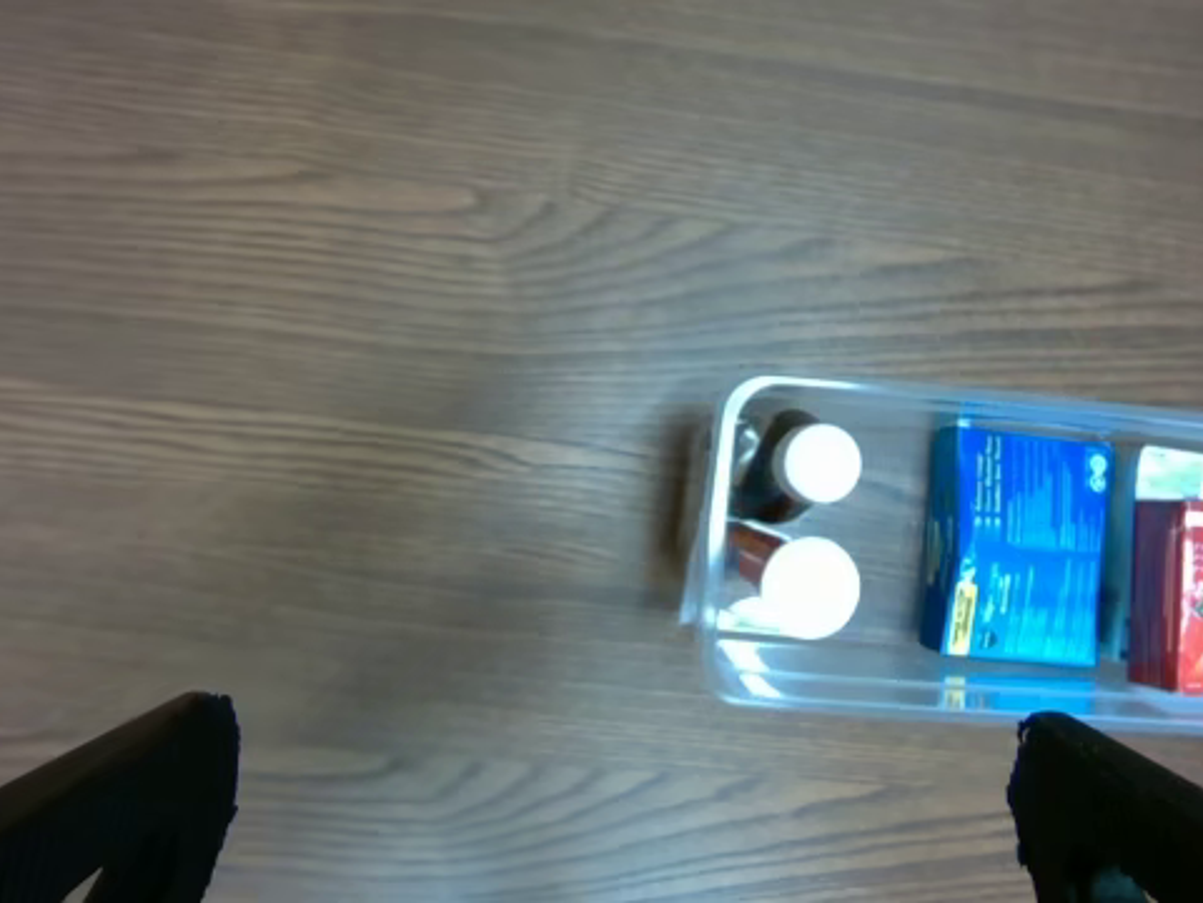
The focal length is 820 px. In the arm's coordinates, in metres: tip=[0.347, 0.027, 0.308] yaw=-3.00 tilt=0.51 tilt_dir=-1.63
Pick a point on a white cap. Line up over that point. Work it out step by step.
White cap: at (815, 452)
Where the gripper would land: (550, 545)
Error right in the image: about 0.094 m
Error up in the image: about 0.043 m
Image right, in the arm's axes = (cos(yaw), sin(yaw)) = (cos(-3.00), sin(-3.00)) = (-0.990, -0.141)
Image up, in the arm's axes = (-sin(yaw), cos(yaw)) = (0.141, -0.990)
Move = error right * image right + error up * image up = 0.094 * (-0.990, -0.141) + 0.043 * (0.141, -0.990) = (-0.087, -0.056) m
Goal = tip + move = (0.347, 0.027) + (-0.087, -0.056) = (0.260, -0.029) m
Length of the move = sqrt((-0.087)^2 + (-0.056)^2) = 0.103 m
Lined up already (within 0.02 m)? 0.103 >= 0.02, so no
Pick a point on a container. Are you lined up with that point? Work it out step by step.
Container: at (883, 655)
Where the gripper would land: (550, 545)
Error right in the image: about 0.173 m
Error up in the image: about -0.057 m
Image right, in the arm's axes = (cos(yaw), sin(yaw)) = (cos(-3.00), sin(-3.00)) = (-0.990, -0.141)
Image up, in the arm's axes = (-sin(yaw), cos(yaw)) = (0.141, -0.990)
Move = error right * image right + error up * image up = 0.173 * (-0.990, -0.141) + (-0.057) * (0.141, -0.990) = (-0.179, 0.032) m
Goal = tip + move = (0.347, 0.027) + (-0.179, 0.032) = (0.168, 0.059) m
Length of the move = sqrt((-0.179)^2 + 0.032^2) = 0.182 m
Lined up (within 0.02 m)? 0.182 >= 0.02, so no
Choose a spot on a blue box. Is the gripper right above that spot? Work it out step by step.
Blue box: at (1016, 515)
Where the gripper would land: (550, 545)
Error right in the image: about 0.224 m
Error up in the image: about 0.018 m
Image right, in the arm's axes = (cos(yaw), sin(yaw)) = (cos(-3.00), sin(-3.00)) = (-0.990, -0.141)
Image up, in the arm's axes = (-sin(yaw), cos(yaw)) = (0.141, -0.990)
Move = error right * image right + error up * image up = 0.224 * (-0.990, -0.141) + 0.018 * (0.141, -0.990) = (-0.219, -0.049) m
Goal = tip + move = (0.347, 0.027) + (-0.219, -0.049) = (0.128, -0.022) m
Length of the move = sqrt((-0.219)^2 + (-0.049)^2) = 0.224 m
Lined up (within 0.02 m)? 0.224 >= 0.02, so no
